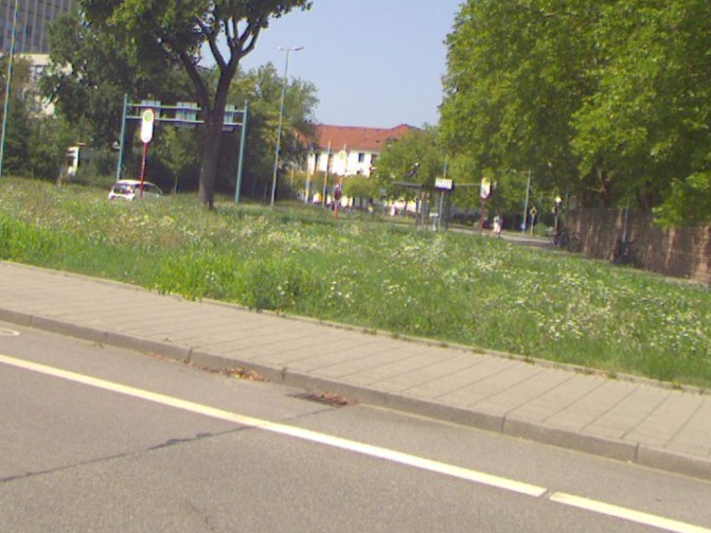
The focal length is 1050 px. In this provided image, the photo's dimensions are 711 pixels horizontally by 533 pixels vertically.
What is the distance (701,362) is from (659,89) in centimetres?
1696

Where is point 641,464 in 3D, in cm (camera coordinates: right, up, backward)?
(206, -139, -820)

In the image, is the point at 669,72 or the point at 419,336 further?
the point at 669,72

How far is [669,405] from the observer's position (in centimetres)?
1003

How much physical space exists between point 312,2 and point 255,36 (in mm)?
2343

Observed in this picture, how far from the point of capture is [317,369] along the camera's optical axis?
964cm

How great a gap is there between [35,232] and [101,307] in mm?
3768

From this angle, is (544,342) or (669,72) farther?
(669,72)

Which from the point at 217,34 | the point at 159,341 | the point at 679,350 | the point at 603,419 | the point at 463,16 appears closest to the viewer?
the point at 603,419

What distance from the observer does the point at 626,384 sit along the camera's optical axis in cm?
1092

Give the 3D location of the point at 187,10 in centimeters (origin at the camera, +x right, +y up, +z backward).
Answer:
(-513, 748, -3092)

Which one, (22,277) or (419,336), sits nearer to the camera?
(419,336)

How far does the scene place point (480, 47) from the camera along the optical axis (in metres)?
47.3

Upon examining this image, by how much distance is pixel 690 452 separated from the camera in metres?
8.28

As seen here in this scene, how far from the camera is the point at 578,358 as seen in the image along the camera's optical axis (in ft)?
37.9

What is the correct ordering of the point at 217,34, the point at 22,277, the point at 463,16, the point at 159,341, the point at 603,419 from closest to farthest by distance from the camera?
the point at 603,419 → the point at 159,341 → the point at 22,277 → the point at 217,34 → the point at 463,16

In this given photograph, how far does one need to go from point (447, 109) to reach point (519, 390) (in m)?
49.8

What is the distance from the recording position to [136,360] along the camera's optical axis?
955 centimetres

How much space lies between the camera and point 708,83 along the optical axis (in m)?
30.6

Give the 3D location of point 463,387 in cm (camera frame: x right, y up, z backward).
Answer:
(93, -104, -975)

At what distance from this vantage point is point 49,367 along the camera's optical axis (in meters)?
8.51

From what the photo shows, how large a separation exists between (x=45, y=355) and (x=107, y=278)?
5.02 m

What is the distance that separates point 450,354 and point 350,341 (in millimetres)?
1073
